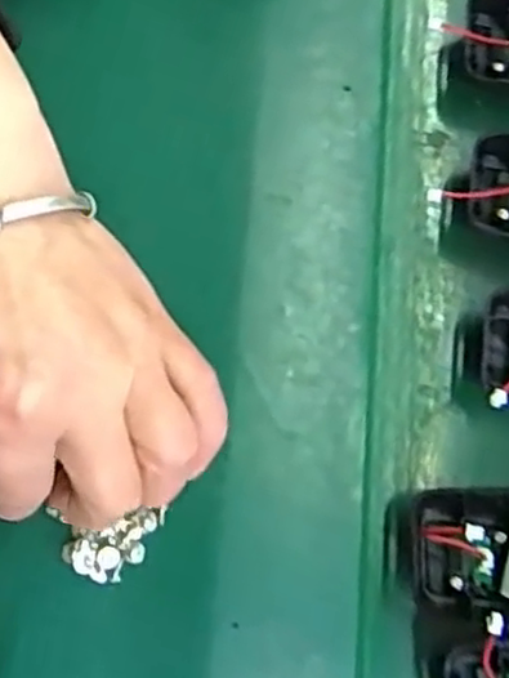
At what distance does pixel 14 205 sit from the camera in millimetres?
243

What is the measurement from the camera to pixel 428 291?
343 millimetres

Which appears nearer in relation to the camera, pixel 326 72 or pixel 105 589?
pixel 105 589

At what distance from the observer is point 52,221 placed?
0.254 meters

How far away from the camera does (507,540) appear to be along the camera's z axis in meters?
0.316

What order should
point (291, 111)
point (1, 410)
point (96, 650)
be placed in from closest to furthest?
1. point (1, 410)
2. point (96, 650)
3. point (291, 111)

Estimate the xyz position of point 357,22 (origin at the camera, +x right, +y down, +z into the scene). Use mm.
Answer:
(43, -131, 351)

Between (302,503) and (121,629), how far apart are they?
0.246 ft

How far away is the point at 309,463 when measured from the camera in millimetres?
318

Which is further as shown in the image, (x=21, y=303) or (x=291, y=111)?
(x=291, y=111)

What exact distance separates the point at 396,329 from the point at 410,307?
0.010m

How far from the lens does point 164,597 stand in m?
0.304

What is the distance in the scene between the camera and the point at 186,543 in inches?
12.09

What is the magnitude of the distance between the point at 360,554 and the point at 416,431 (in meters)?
0.050

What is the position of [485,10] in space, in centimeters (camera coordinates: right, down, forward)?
(9.4, -13.4, 35.2)

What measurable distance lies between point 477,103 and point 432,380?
0.119 m

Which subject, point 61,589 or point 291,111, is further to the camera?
point 291,111

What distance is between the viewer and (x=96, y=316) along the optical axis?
0.832 ft

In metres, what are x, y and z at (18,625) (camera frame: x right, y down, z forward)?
(-0.081, 0.098, 0.302)

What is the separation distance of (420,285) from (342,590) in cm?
11.7

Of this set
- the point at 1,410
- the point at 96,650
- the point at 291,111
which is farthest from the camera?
the point at 291,111

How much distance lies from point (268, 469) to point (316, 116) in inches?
5.47

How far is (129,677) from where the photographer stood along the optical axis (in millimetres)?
301
